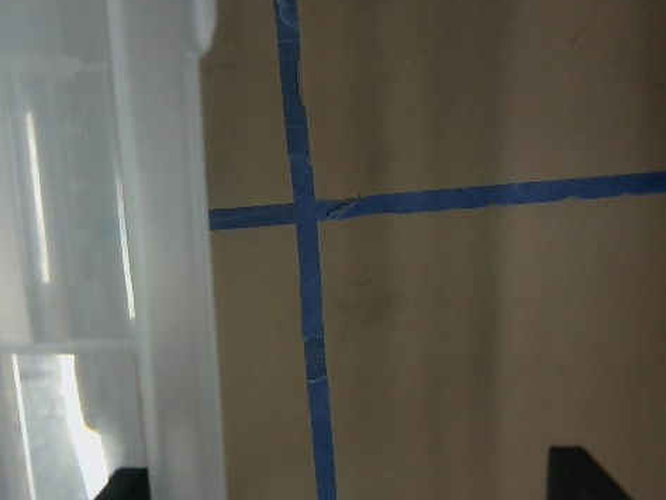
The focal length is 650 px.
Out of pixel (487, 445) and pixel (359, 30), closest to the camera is pixel (359, 30).
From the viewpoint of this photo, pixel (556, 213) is 310 millimeters away.
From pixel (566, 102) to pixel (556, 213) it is 51 millimeters.
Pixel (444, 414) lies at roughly 333 millimeters from the camera.
